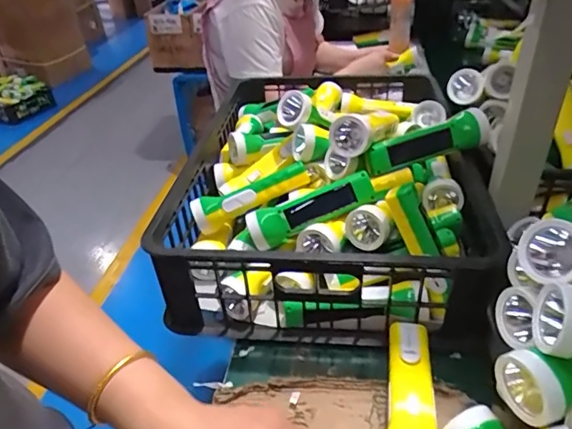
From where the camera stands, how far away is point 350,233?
1.851 feet

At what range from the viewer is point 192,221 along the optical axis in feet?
2.085

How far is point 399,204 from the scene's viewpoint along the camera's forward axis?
1.640 feet

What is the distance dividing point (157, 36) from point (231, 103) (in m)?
1.151

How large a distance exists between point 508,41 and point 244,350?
118.3 centimetres

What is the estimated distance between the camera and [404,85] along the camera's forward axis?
34.90 inches

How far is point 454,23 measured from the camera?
1518mm

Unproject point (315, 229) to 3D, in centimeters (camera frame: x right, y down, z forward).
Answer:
(3.5, 1.8, 54.7)

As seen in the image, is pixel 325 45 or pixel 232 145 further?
pixel 325 45

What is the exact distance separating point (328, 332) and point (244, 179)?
0.856 feet

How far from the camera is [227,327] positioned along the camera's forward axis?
56.2 centimetres

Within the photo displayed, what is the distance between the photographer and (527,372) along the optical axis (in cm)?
34.7

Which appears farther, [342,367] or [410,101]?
[410,101]

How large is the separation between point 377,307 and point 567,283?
0.709 ft

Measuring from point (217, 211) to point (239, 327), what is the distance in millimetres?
159

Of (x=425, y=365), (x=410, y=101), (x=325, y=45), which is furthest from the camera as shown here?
(x=325, y=45)

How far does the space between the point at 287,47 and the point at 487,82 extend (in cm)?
49.4

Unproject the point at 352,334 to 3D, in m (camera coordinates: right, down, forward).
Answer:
(0.078, 0.141, 0.540)

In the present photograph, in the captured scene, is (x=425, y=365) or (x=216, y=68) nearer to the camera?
(x=425, y=365)

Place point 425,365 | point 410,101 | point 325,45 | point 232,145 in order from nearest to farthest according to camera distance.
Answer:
1. point 425,365
2. point 232,145
3. point 410,101
4. point 325,45

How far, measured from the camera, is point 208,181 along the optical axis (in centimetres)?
71.7

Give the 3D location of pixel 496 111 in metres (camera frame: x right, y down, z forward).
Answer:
(0.316, -0.155, 0.686)

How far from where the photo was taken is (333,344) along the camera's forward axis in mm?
536
